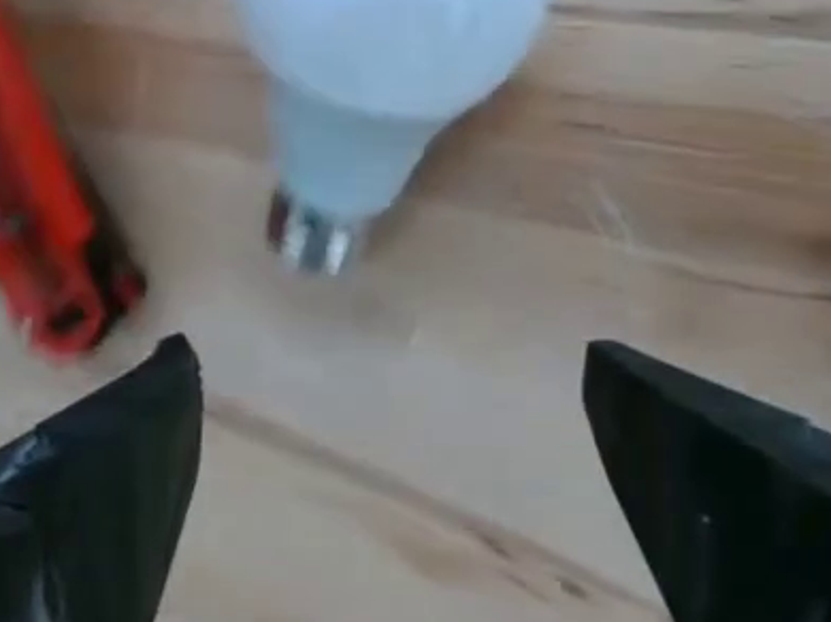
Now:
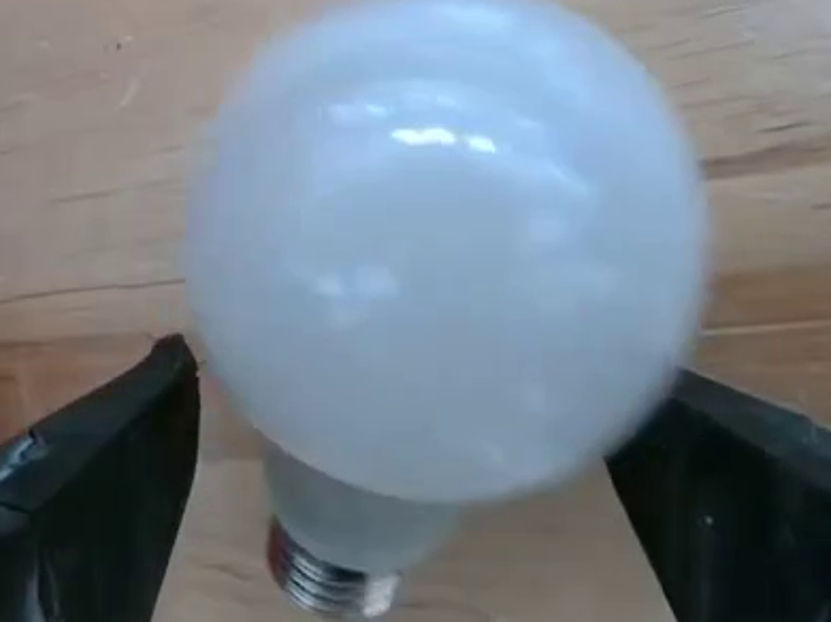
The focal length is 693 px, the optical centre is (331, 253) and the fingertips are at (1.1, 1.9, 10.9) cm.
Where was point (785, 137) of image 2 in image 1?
[729, 6]
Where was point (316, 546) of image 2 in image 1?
[301, 188]
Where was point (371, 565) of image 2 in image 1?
[339, 205]
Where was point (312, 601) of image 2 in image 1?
[297, 253]
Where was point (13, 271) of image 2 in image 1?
out of view
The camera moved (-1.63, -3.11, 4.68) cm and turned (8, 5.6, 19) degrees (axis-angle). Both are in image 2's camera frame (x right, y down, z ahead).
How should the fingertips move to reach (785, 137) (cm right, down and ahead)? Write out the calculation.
Same point in image 1: (729, 6)
Lens distortion: small
Corrected for the turn = (729, 6) rotated by (-8, -5.6, -19) degrees = (552, 23)
Parallax in x = 552 − 785 = -233 px
Pixels from centre = 552 − 331 = 221 px
Depth = (focal length × move right − pixels from centre × move ahead) ÷ parallax = (693 × (-1.63) − 221 × 4.68) ÷ (-233) = (-1129.59 − 1034.28) ÷ (-233) = -2163.87 ÷ (-233) = 9.3 cm
Right of the camera = (x − centre x) × depth ÷ focal length = (785 − 331) × 9.3 ÷ 693 = 6.1 cm
Down from the camera = (y − centre y) × depth ÷ focal length = (137 − 253) × 9.3 ÷ 693 = -1.6 cm
From the fingertips = (right, down, depth) − fingertips = (6.1, -1.6, 9.3) − (1.1, 1.9, 10.9) = (5.0, -3.5, -1.6) cm
Between the fingers? no
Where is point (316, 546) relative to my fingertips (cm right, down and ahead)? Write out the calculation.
Same point in image 1: (301, 188)
Lens distortion: small
Corrected for the turn = (301, 188) rotated by (-8, -5.6, -19) degrees = (230, 308)
Parallax in y = 308 − 546 = -238 px
Pixels from centre = 308 − 253 = 55 px
Depth = (focal length × move down − pixels from centre × move ahead) ÷ parallax = (693 × (-3.11) − 55 × 4.68) ÷ (-238) = (-2155.23 − 257.4) ÷ (-238) = -2412.63 ÷ (-238) = 10.1 cm
Right of the camera = (x − centre x) × depth ÷ focal length = (316 − 331) × 10.1 ÷ 693 = -0.2 cm
Down from the camera = (y − centre y) × depth ÷ focal length = (546 − 253) × 10.1 ÷ 693 = 4.3 cm
From the fingertips = (right, down, depth) − fingertips = (-0.2, 4.3, 10.1) − (1.1, 1.9, 10.9) = (-1.3, 2.4, -0.8) cm
Between the fingers? no
